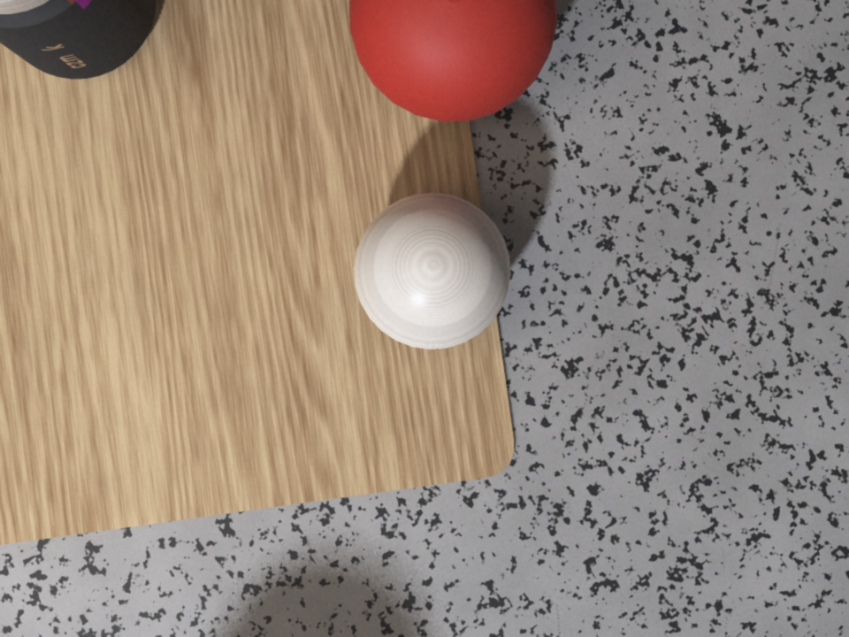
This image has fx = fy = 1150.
[request] Depth estimate for the ball @ x=432, y=271, please. Report lengths in m. Tell me briefly.
[reply] The camera is 0.391 metres from the ball @ x=432, y=271.
[request] Camera distance of the spot at pixel x=514, y=96, in m? Tell me briefly.
[reply] The camera is 0.411 metres from the spot at pixel x=514, y=96.
[request] Find the depth of the spot at pixel x=351, y=249. Report lengths in m. Tell me briefly.
[reply] 0.449 metres from the camera.
